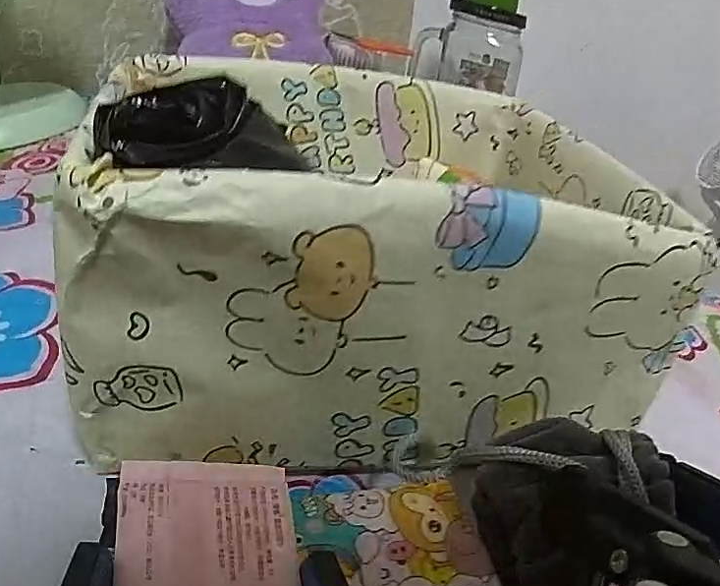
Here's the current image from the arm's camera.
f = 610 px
**From the camera's point of view, is the spot at (80, 226) or the spot at (338, 411) farther away?**
spot at (338, 411)

**how far apart the spot at (391, 250) and the spot at (338, 411)
I need it in m.**
0.052

**I'm checking: the spot at (640, 5) further than 0.53 metres from the camera?**
yes

**How far apart, point to point, are the spot at (640, 5) and the spot at (369, 478)? I need it in m.**
0.761

**how far away is the spot at (80, 226) from the spot at (147, 76)
I need it in m.**
0.148

